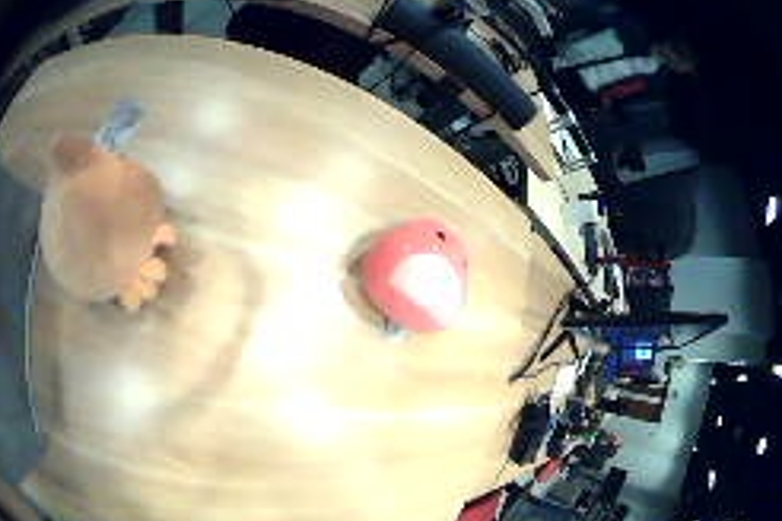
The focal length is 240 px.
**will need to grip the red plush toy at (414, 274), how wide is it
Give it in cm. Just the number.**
10.1

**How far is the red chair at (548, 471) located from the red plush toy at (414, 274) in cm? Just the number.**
235.6

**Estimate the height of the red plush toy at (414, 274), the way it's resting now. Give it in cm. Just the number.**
9.1

